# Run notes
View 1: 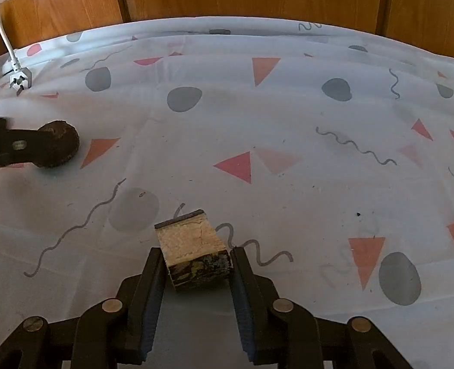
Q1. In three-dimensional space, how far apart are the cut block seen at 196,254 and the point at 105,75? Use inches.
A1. 8.4 inches

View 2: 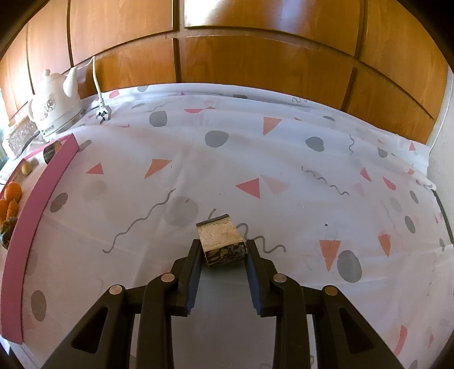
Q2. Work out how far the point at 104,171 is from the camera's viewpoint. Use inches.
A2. 6.6 inches

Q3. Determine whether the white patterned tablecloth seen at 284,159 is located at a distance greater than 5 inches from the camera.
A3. yes

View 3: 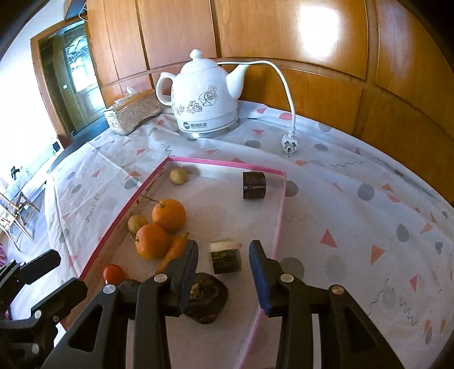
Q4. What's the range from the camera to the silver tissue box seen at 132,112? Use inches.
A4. 17.0 inches

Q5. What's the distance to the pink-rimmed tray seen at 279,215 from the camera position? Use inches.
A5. 7.0 inches

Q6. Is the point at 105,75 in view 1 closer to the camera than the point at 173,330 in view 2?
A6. no

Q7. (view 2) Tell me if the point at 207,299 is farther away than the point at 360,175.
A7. no

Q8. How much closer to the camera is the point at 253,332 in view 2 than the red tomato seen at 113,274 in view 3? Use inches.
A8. 2.5 inches

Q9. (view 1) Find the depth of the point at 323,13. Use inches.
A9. 11.7 inches

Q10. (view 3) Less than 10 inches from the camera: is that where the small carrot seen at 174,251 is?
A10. yes

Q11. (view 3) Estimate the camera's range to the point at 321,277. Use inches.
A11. 5.9 inches

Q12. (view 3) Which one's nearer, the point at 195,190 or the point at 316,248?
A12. the point at 316,248

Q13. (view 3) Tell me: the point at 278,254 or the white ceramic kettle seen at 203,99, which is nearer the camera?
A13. the point at 278,254

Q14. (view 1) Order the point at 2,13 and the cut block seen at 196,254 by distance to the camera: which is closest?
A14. the cut block seen at 196,254

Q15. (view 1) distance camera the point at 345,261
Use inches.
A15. 4.8 inches

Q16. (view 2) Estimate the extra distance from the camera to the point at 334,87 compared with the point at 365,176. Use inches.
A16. 3.0 inches

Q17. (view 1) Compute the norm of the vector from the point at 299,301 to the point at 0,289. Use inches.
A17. 6.3 inches

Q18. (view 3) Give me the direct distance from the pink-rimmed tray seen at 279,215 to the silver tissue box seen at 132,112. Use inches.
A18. 19.9 inches

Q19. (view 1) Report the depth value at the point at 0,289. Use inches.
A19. 3.9 inches

